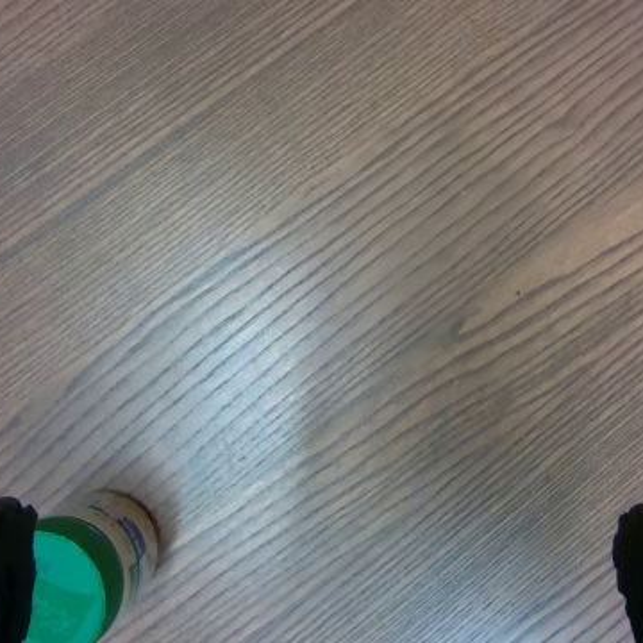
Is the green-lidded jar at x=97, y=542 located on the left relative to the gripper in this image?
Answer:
Yes
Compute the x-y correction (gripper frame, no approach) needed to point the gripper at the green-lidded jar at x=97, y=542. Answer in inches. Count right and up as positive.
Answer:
(-4.6, -5.5)
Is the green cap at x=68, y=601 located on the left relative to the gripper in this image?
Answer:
Yes
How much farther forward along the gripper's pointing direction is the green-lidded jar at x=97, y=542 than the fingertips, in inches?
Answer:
5.2
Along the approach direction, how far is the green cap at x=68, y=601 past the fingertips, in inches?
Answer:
4.4
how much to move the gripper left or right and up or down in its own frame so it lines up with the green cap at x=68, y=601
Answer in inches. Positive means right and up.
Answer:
(-4.9, -6.1)
